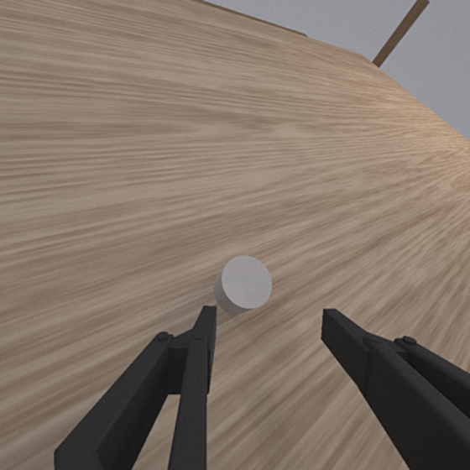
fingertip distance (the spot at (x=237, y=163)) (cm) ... 19.0
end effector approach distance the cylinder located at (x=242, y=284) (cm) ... 2.1
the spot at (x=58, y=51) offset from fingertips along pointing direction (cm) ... 15.2
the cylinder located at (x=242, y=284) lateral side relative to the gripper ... left
